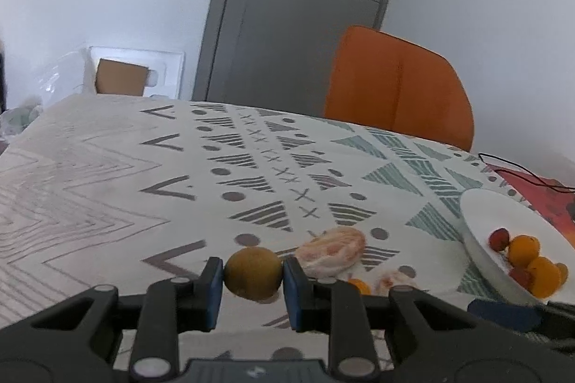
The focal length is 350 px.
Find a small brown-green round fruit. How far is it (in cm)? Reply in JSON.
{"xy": [254, 268], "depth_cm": 14.0}
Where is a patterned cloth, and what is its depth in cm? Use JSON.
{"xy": [123, 192], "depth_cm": 26.1}
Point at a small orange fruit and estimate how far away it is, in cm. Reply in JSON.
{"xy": [525, 247], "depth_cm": 27.2}
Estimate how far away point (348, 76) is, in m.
0.708
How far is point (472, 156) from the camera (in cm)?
56.4
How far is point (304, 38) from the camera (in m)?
1.595
